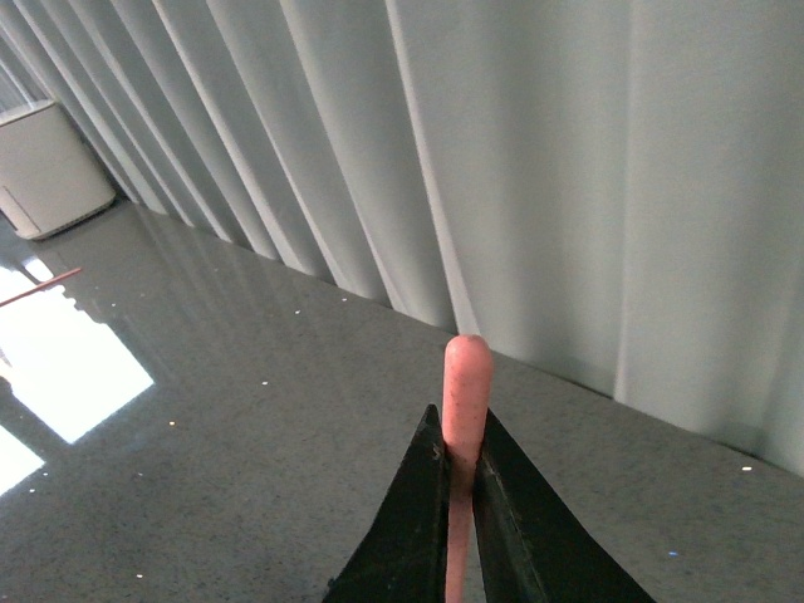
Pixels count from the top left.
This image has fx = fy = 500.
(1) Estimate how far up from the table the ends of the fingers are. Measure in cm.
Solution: 34.7 cm
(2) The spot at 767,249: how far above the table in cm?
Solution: 19.4 cm
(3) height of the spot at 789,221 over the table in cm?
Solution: 21.4 cm
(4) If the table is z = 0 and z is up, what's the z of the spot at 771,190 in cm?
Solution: 24.2 cm
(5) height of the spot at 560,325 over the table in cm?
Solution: 4.2 cm
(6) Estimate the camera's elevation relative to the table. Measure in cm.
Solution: 42.6 cm
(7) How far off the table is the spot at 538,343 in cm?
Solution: 1.6 cm
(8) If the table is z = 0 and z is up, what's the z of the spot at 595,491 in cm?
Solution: 0.0 cm
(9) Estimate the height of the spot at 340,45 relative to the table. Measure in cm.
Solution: 35.2 cm
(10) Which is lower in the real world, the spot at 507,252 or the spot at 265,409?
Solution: the spot at 265,409
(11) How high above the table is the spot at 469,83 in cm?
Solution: 31.2 cm
